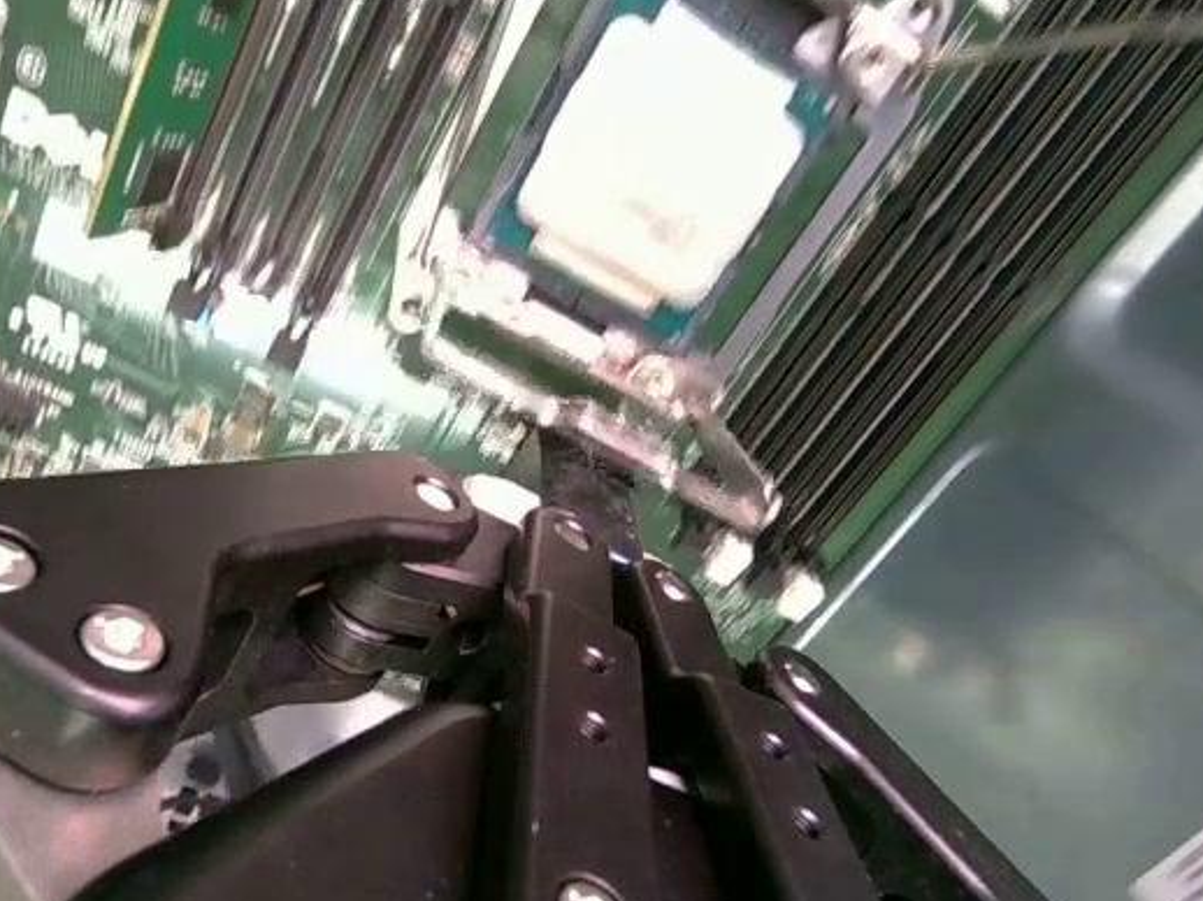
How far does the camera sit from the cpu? approx. 17.0 centimetres
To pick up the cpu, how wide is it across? approx. 4.3 centimetres
